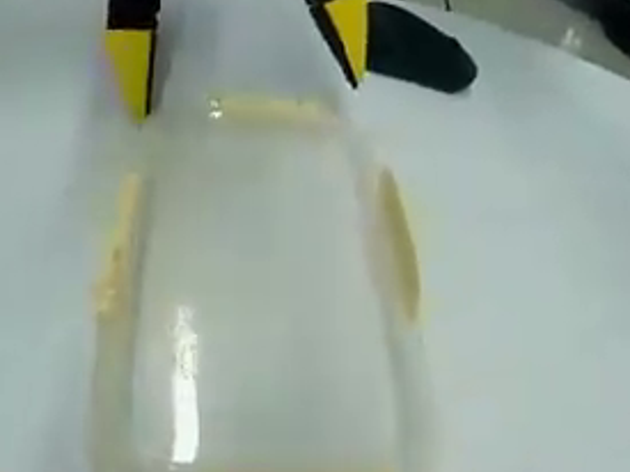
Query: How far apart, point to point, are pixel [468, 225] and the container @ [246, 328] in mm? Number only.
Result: 123
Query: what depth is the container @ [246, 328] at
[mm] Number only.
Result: 166
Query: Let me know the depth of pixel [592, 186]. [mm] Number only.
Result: 288
